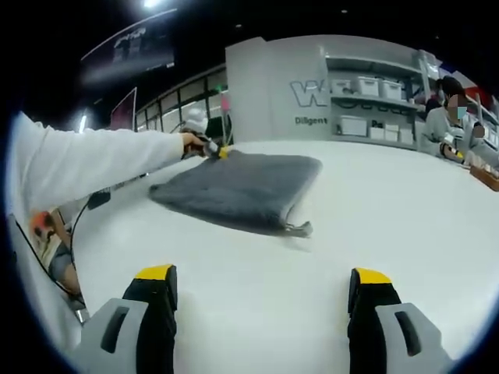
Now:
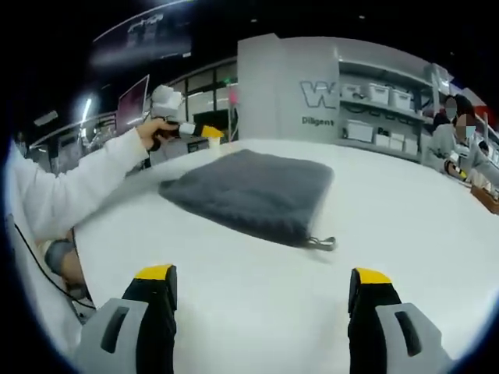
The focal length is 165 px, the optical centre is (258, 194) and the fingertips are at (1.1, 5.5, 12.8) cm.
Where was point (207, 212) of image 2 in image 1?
[190, 209]
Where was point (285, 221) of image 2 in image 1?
[260, 210]
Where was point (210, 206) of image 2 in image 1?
[190, 203]
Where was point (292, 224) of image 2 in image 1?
[266, 212]
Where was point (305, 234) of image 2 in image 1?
[279, 220]
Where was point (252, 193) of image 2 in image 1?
[232, 188]
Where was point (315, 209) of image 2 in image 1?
[293, 199]
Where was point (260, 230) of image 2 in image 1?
[236, 221]
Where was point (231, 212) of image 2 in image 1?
[209, 206]
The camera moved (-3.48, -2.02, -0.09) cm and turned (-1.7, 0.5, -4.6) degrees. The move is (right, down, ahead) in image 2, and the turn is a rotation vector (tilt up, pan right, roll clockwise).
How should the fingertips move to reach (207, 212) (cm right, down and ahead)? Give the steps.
In image 1: (190, 209)
Lens distortion: too large to triangulate
Depth by eye ~ 24.3 cm
Right of the camera ~ -7.8 cm
Down from the camera ~ 2.8 cm
Offset = (right, down, depth) - fingertips = (-7.8, 2.8, 24.3) - (1.1, 5.5, 12.8) = (-8.9, -2.7, 11.5) cm
Is that point where the fingertips would close? no
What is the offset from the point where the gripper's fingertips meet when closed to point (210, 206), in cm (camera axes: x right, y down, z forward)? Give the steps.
In image 1: (190, 203)
Lens distortion: too large to triangulate
Depth by eye ~ 24.5 cm
Right of the camera ~ -7.4 cm
Down from the camera ~ 2.0 cm
Offset = (right, down, depth) - fingertips = (-7.4, 2.0, 24.5) - (1.1, 5.5, 12.8) = (-8.5, -3.5, 11.7) cm
Is that point where the fingertips would close? no
